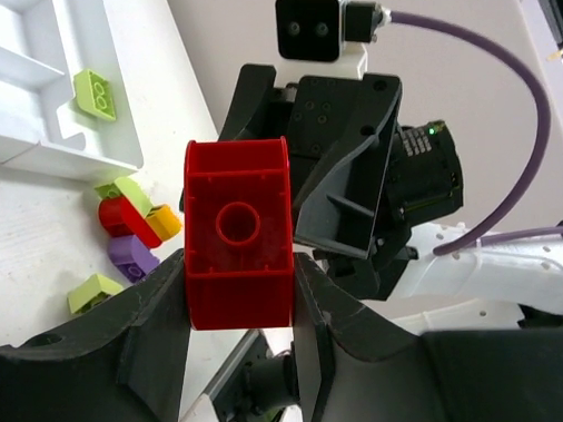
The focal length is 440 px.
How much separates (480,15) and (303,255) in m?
0.74

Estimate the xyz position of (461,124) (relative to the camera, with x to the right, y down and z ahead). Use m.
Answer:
(0.303, -0.147, 0.743)

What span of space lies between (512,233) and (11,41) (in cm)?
47.8

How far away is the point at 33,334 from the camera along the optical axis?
11.84 inches

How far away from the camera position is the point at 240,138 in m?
0.23

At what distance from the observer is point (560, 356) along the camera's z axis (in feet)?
0.11

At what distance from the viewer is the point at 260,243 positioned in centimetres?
13.3

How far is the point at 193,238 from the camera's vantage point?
132 mm

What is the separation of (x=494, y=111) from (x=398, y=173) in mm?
519

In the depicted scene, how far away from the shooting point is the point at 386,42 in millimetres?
753

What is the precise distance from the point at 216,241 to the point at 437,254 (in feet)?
0.92

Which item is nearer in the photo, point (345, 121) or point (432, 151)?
point (345, 121)

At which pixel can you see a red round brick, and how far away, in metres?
(238, 234), 0.136 metres

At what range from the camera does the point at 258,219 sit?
12.9 centimetres

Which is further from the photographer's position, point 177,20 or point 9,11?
point 177,20

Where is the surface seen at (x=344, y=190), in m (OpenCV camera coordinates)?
(0.033, -0.011, 0.234)

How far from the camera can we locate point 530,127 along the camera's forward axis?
0.72 metres

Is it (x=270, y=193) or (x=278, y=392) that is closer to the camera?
(x=270, y=193)

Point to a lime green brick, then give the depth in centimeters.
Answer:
(94, 95), 43.3 centimeters
